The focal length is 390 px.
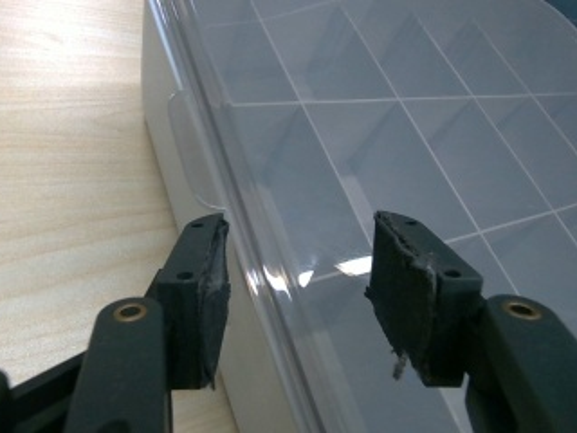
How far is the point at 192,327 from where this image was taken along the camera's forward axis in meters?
0.070

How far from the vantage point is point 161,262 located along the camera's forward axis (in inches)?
7.06

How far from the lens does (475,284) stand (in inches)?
2.83

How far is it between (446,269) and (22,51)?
0.778 feet

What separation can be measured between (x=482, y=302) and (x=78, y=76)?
224mm

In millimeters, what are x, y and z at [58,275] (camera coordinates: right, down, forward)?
(-97, 25, 158)

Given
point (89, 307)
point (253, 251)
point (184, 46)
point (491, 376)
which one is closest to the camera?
point (491, 376)

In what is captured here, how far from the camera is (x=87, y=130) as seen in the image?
196 mm

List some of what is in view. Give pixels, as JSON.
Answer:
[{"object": "box", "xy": [428, 116]}]

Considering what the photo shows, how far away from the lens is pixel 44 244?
161 millimetres

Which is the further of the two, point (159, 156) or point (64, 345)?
point (159, 156)

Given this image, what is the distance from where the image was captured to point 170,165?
0.178m

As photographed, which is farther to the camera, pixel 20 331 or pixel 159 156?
pixel 159 156

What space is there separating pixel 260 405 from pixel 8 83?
0.199m

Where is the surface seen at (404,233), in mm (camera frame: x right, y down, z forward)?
(26, 4, 88)

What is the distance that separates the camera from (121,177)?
0.627ft

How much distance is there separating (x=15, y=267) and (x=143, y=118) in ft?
0.336

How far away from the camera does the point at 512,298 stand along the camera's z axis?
71mm
